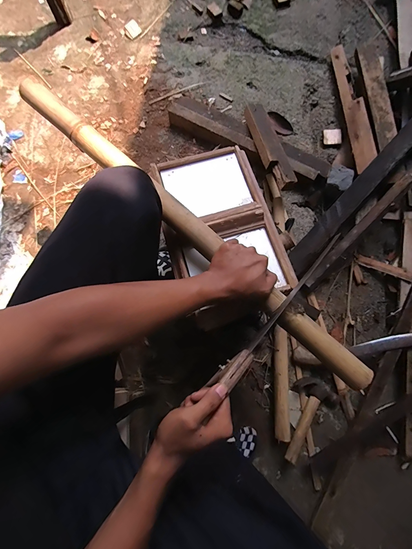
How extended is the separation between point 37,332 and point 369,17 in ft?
5.177

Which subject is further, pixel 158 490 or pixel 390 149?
pixel 390 149

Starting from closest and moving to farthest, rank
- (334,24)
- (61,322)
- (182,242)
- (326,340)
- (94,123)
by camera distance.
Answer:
1. (61,322)
2. (326,340)
3. (182,242)
4. (94,123)
5. (334,24)

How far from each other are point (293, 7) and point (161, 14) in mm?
531

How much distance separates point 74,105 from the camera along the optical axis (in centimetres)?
99.5

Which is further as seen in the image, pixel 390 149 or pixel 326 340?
pixel 390 149

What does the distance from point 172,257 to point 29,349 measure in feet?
1.135

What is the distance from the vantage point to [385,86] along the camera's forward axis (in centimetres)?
90.1

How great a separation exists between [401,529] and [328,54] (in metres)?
1.521

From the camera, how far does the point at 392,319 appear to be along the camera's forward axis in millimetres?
803

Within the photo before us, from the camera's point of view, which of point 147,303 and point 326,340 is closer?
point 147,303

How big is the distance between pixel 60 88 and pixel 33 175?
357mm

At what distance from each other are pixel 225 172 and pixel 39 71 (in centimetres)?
95.3

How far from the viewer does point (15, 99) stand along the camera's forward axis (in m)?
1.004

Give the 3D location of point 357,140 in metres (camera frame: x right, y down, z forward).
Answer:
(0.479, -0.426, 0.879)

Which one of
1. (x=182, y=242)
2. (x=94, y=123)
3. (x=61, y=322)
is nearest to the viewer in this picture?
(x=61, y=322)

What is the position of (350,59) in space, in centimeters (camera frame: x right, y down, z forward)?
(54.8, -81.6, 105.2)

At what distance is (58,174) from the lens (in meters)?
0.942

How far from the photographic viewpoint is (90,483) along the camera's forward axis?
1.230 ft

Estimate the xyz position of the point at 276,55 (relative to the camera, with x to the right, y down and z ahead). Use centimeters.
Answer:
(27.2, -84.8, 106.8)

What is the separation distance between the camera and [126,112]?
991mm

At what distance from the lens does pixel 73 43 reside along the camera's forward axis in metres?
1.058

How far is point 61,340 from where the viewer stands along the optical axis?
10.89 inches
